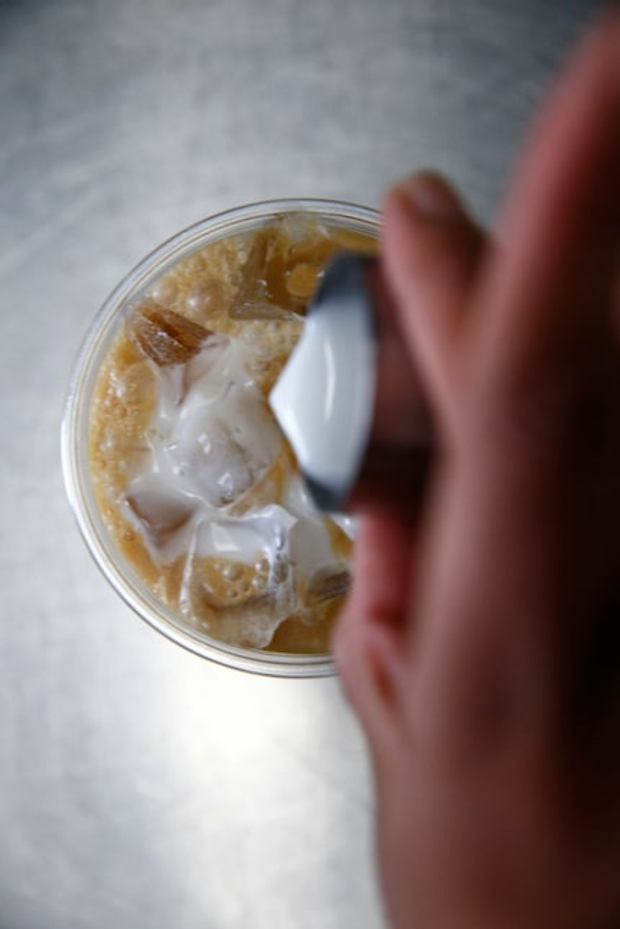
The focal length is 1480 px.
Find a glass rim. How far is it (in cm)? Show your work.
Position in the image: (78, 431)
Edge pixels: (156, 630), (195, 223)
Apparent size = sqrt((195 - 156)**2 + (630 - 223)**2) = 409 px
True size ~ 7.9 cm
Distance from the camera = focal length * true size / apparent size = 1480 * 7.9 / 409 = 28.6 cm
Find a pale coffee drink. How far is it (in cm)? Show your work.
Position in the image: (221, 435)
Edge pixels: (217, 638), (229, 223)
Apparent size = sqrt((229 - 217)**2 + (638 - 223)**2) = 415 px
True size ~ 7.9 cm
Distance from the camera = focal length * true size / apparent size = 1480 * 7.9 / 415 = 28.2 cm
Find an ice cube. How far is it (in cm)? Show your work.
Position in the image: (214, 429)
Edge pixels: (209, 340), (212, 506)
Apparent size = sqrt((212 - 209)**2 + (506 - 340)**2) = 166 px
True size ~ 3.1 cm
Distance from the camera = focal length * true size / apparent size = 1480 * 3.1 / 166 = 27.6 cm
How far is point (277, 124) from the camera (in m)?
0.330
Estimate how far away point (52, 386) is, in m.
0.319
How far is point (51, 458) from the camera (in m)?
0.318
